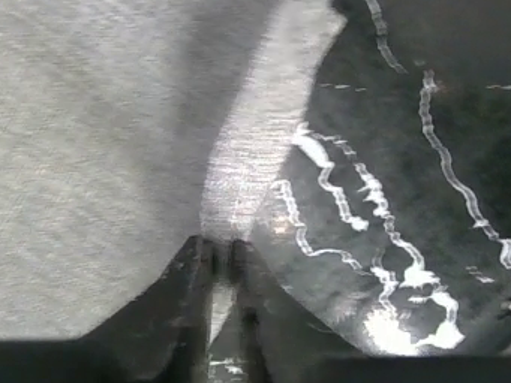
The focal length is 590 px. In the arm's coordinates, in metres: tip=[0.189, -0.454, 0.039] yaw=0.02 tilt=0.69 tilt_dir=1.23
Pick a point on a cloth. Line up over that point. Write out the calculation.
Cloth: pixel (42, 33)
Where the gripper would land: (206, 232)
Error right in the image ≈ -0.042 m
Error up in the image ≈ 0.055 m
Image right, in the arm's axes = (cos(yaw), sin(yaw)) = (cos(0.02), sin(0.02)) = (1.000, 0.020)
Image up, in the arm's axes = (-sin(yaw), cos(yaw)) = (-0.020, 1.000)
Move = error right × image right + error up × image up = -0.042 × (1.000, 0.020) + 0.055 × (-0.020, 1.000) = (-0.043, 0.054) m
Goal = tip + move = (0.189, -0.454) + (-0.043, 0.054) = (0.146, -0.400) m
Distance to move = √((-0.043)² + 0.054²) = 0.069 m
Lined up before the move (within 0.02 m)? 0.069 ≥ 0.02, so no
